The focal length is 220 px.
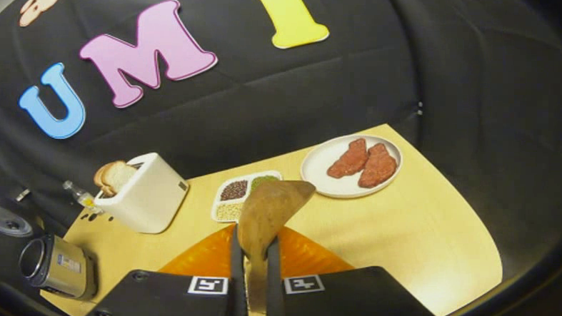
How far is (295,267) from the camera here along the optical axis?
92mm

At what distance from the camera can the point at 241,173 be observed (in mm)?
525

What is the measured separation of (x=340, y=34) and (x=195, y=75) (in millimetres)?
396

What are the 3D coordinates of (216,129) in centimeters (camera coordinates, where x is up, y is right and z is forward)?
(9.1, -18.1, 58.5)

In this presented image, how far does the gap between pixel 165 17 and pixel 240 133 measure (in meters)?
0.43

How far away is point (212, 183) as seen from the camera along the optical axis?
53.1cm

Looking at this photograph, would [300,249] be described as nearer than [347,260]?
Yes

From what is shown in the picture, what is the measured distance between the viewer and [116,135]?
54.2cm

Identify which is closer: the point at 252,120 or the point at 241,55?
the point at 241,55

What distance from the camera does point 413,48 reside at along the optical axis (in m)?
0.48

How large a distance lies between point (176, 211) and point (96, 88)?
489 millimetres

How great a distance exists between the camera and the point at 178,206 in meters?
0.48

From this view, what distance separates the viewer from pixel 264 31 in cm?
42.6

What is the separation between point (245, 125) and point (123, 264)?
0.54 m

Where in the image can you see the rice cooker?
[57,267]

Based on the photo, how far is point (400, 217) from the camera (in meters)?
0.28

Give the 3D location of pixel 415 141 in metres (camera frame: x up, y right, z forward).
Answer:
(0.066, 0.532, 0.711)

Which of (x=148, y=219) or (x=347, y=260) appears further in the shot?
(x=148, y=219)
